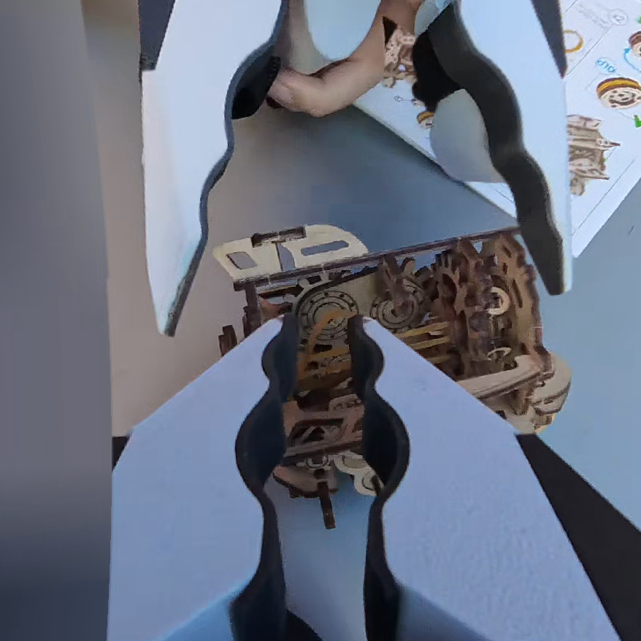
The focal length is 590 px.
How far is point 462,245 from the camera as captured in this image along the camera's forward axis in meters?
0.17

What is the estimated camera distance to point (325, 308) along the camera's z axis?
0.16 metres

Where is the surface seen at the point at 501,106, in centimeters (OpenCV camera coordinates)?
(5.6, -6.4, 18.5)

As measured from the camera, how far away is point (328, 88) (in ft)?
0.75

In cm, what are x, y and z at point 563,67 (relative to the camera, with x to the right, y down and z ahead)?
(7.4, -7.5, 18.4)

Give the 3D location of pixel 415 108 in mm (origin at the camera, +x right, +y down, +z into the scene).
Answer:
(43, -92, 270)

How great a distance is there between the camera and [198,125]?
6.02 inches

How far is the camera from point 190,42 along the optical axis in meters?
0.15

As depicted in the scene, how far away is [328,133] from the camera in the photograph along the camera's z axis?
27.2 centimetres

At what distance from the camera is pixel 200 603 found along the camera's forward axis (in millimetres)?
66

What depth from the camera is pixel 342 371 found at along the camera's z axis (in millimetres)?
162

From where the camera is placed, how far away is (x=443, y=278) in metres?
0.17
